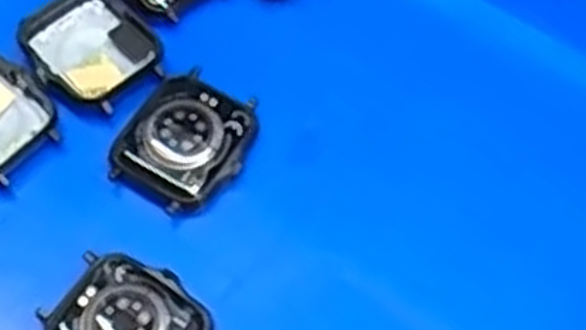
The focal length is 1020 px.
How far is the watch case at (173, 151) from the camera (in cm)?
32.9
